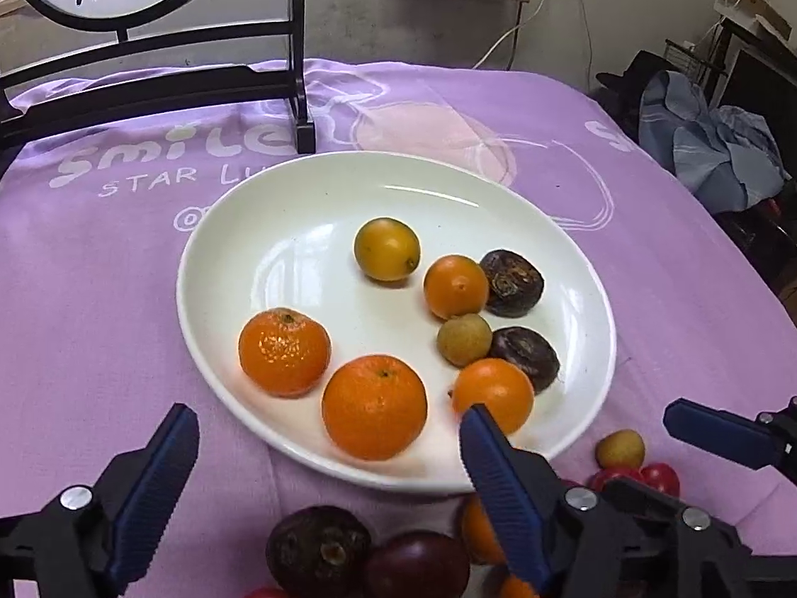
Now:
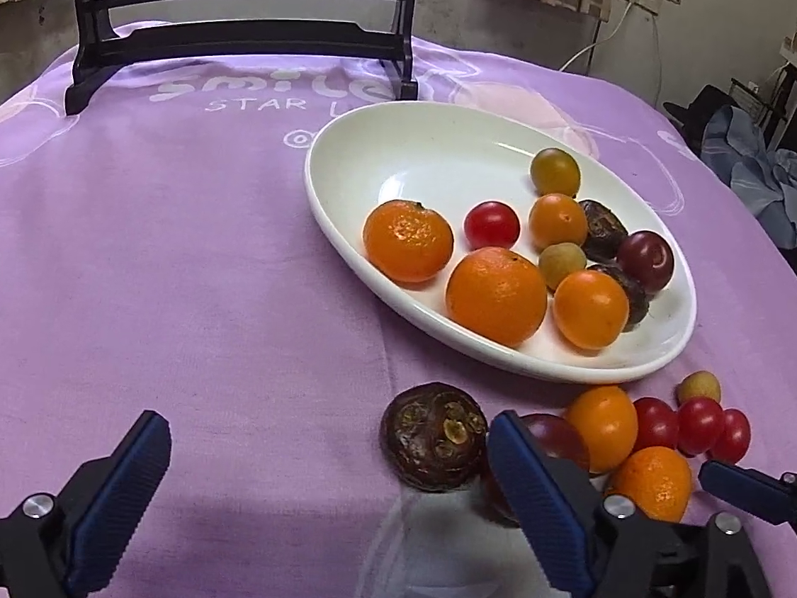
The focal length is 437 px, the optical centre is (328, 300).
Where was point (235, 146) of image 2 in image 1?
[127, 239]
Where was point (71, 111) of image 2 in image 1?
out of view
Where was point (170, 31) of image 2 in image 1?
[63, 104]
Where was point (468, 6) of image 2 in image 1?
[382, 4]
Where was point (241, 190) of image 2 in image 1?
[133, 295]
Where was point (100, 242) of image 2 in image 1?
[14, 372]
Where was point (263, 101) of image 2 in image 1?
[154, 177]
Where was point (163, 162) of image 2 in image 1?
[61, 269]
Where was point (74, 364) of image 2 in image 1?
[12, 502]
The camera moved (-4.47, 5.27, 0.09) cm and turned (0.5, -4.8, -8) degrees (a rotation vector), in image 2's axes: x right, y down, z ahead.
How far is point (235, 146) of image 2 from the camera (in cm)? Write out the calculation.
Match in image 1: (127, 239)
Lens distortion: too large to triangulate
Depth ≈ 29.8 cm
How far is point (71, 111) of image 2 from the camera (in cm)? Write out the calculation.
Match in image 1: out of view, so can't triangulate
Depth ≈ 36.3 cm
